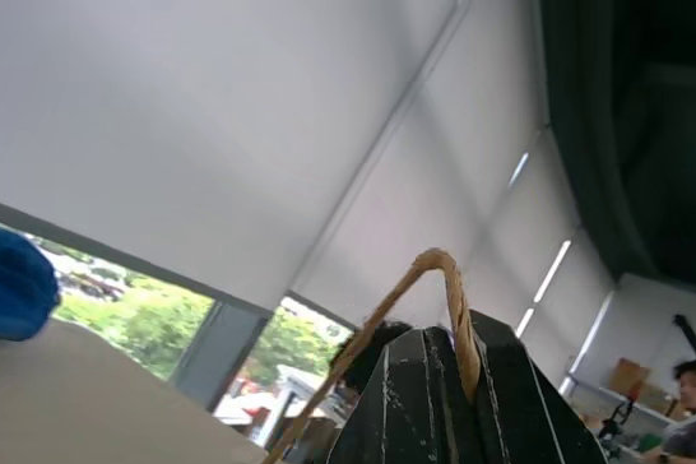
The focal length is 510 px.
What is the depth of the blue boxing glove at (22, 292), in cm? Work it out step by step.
True size ≈ 11.0 cm
Edge pixels: (22, 237), (22, 339)
Apparent size = 339 - 237 = 102 px
Distance from the camera = focal length · true size / apparent size = 510 · 11.0 / 102 = 55.0 cm
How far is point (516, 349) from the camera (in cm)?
7.4
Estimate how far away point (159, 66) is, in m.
0.835
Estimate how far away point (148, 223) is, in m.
0.949
